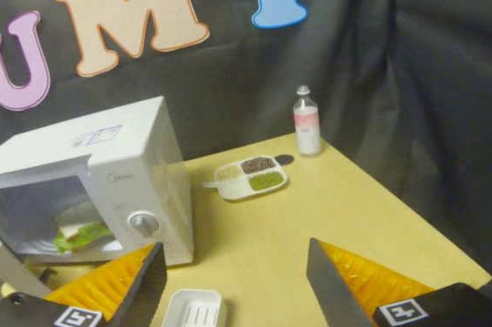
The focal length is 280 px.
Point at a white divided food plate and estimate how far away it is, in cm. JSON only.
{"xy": [251, 176], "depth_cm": 63.8}
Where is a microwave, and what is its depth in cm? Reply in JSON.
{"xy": [86, 180], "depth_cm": 33.2}
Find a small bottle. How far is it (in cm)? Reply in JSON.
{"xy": [305, 109], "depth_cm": 62.7}
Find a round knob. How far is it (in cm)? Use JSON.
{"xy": [144, 221], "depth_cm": 35.8}
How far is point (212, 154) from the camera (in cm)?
80.3
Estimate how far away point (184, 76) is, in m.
0.698
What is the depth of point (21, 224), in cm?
46.6
